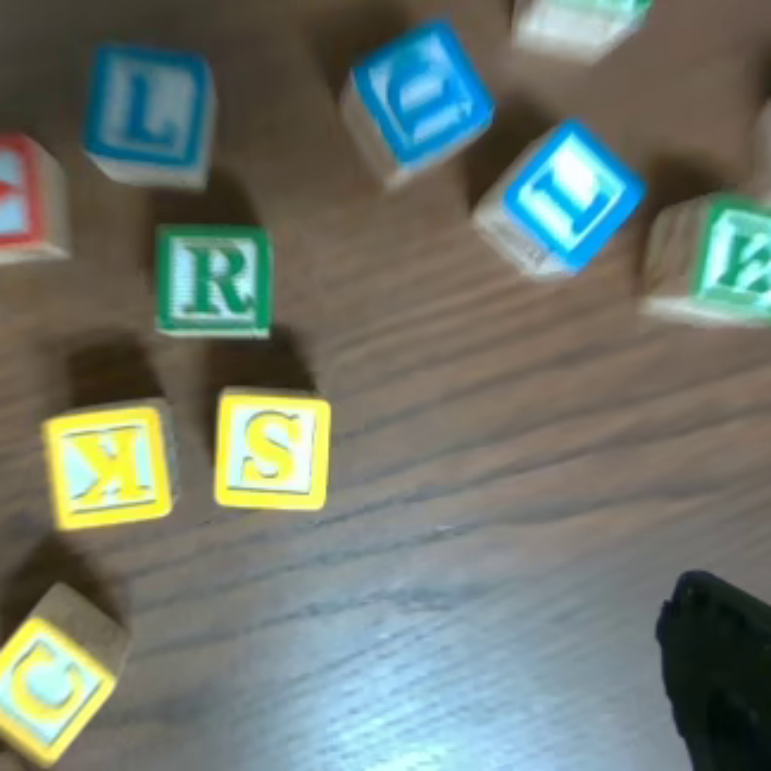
<question>Quick one: down or up in the image to get the gripper clear of the small wooden cube @ (46, 684)?</question>
<answer>Up</answer>
<question>With respect to the image's vertical axis, is the small wooden cube @ (46, 684) displaced down or up from the half-hidden cube @ (417, 105)?</question>
<answer>Down</answer>
<question>Across the image, toward the yellow-faced cube @ (274, 422), which way does the small wooden cube @ (46, 684) need to go? Left or right?</question>
<answer>Right</answer>
